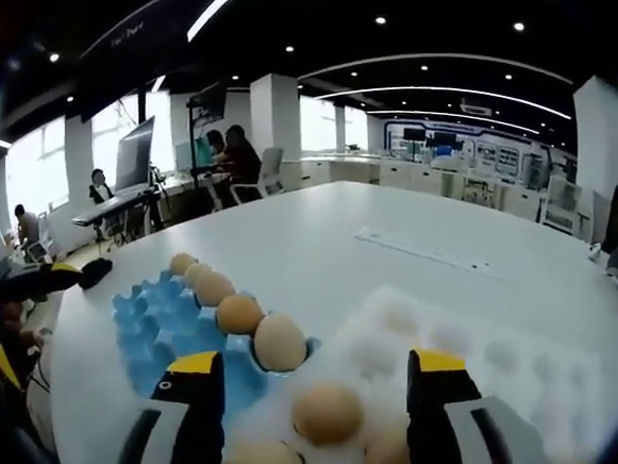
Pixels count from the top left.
Let me know whether the long white power strip at (x=422, y=253) is farther from the camera than 60 centimeters.
Answer:
no
What's the camera's distance to point (x=319, y=367)? (in centimetres) Round it.
Answer:
14
Estimate the distance between the camera and point (x=327, y=187). (in centimetres) Round it.
Answer:
95
Give the depth of the blue egg tray at (x=163, y=336) relative to the camera. (in centimetres) Round it.
Answer:
15
